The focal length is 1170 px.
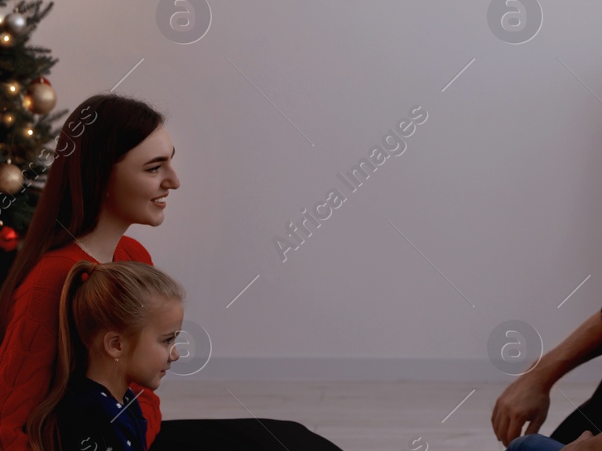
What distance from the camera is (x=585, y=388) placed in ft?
15.0

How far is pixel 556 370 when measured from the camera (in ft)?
8.11

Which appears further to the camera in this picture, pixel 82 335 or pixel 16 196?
pixel 16 196

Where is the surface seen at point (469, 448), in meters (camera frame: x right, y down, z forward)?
(0.53, 0.70, 3.67)

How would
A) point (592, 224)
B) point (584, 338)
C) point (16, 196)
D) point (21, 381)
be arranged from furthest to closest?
point (592, 224), point (16, 196), point (584, 338), point (21, 381)

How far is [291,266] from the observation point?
477 centimetres

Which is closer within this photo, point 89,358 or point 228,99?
point 89,358

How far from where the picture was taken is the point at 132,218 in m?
2.17

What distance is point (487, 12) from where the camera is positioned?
4679mm

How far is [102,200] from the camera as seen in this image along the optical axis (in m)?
2.16

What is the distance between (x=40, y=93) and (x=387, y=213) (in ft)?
5.49

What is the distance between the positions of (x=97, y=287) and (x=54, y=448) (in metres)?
0.26

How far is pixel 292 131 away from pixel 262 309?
28.8 inches

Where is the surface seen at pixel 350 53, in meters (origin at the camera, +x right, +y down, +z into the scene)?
(0.20, -0.70, 4.72)

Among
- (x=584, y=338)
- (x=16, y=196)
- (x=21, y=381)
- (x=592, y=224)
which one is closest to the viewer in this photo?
(x=21, y=381)

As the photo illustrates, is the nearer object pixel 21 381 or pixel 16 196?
pixel 21 381

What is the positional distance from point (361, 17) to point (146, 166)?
8.83 feet

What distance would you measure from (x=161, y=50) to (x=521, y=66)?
4.77ft

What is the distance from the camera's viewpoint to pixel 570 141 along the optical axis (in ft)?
15.4

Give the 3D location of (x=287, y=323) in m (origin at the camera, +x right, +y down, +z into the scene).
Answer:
(-0.05, 0.40, 4.79)

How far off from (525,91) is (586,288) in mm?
833

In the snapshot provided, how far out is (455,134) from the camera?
471 centimetres

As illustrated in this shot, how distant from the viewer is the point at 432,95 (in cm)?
471
